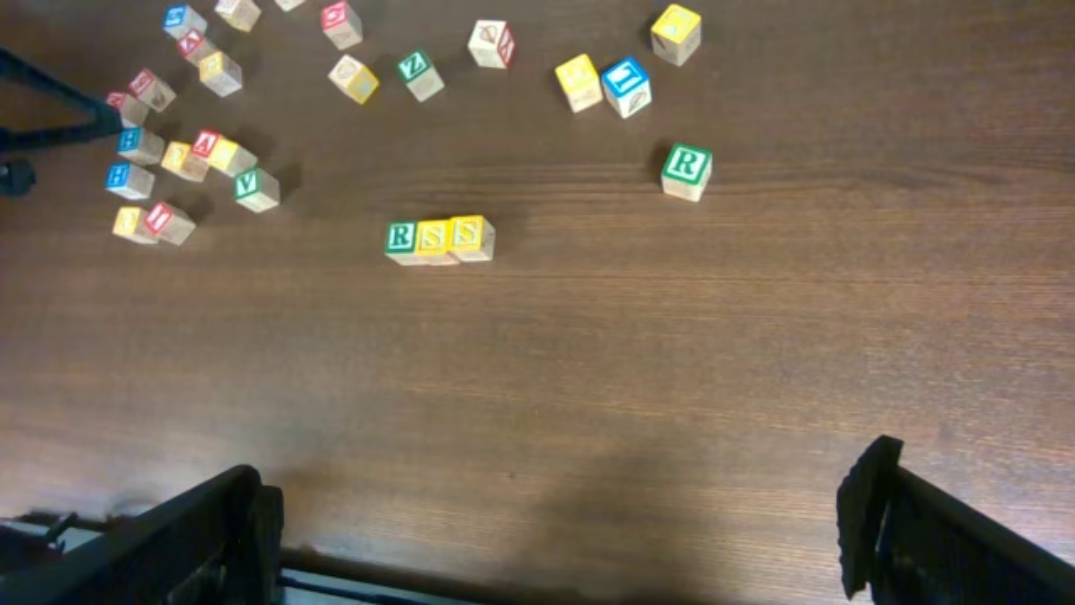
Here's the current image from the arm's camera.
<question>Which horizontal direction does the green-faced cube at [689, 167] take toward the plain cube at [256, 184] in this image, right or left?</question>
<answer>left</answer>
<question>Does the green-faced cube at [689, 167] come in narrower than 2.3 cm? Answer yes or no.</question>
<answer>No.</answer>
